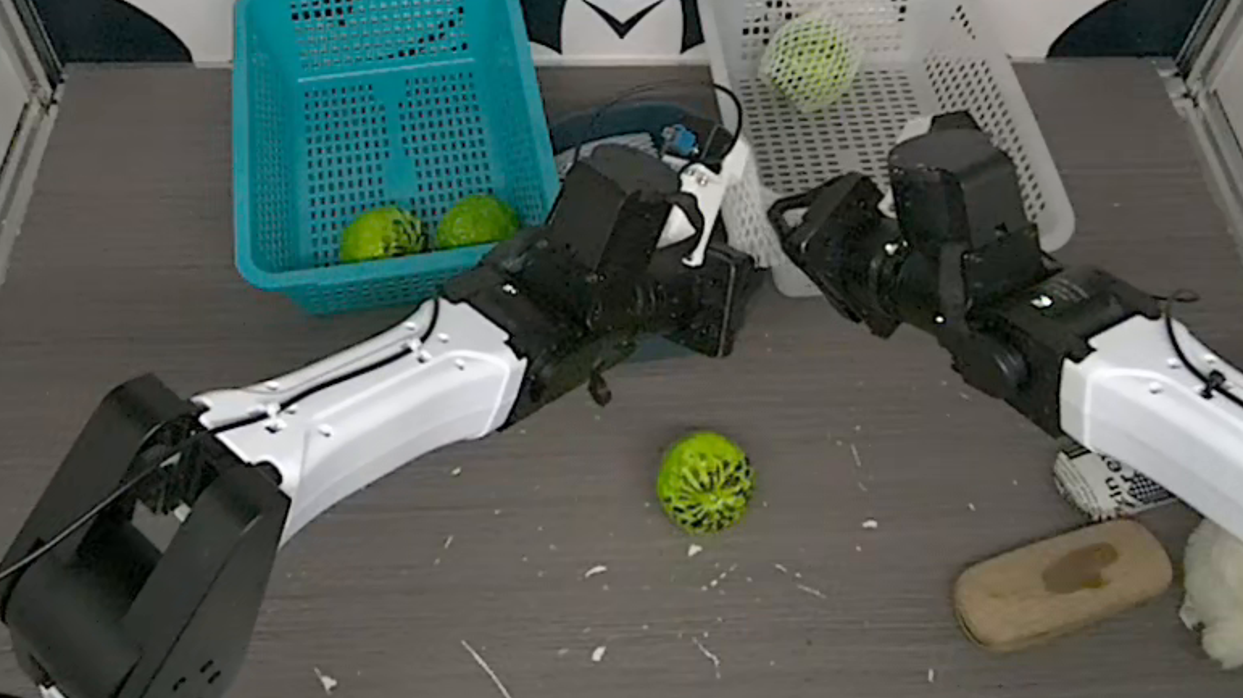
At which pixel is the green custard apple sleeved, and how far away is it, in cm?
(810, 65), 113.1 cm
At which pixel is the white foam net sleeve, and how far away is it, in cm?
(810, 60), 112.8 cm
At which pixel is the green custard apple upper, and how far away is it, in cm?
(705, 486), 88.0 cm
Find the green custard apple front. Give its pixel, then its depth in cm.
(378, 234), 101.2 cm
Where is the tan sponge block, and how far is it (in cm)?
(1006, 595), 86.1 cm
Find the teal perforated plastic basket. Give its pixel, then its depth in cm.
(358, 91), 120.1 cm
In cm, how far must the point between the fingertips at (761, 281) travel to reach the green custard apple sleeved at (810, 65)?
33.0
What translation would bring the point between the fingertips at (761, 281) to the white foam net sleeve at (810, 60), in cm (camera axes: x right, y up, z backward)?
8.5, 18.5, -25.9
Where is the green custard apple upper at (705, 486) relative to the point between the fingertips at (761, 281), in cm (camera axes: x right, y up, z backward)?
-3.9, -14.8, -1.1
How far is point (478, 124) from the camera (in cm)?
117.5
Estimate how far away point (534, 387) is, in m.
0.655
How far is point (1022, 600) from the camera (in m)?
0.856
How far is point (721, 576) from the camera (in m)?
0.905
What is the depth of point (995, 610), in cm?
85.7
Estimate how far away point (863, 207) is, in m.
0.768
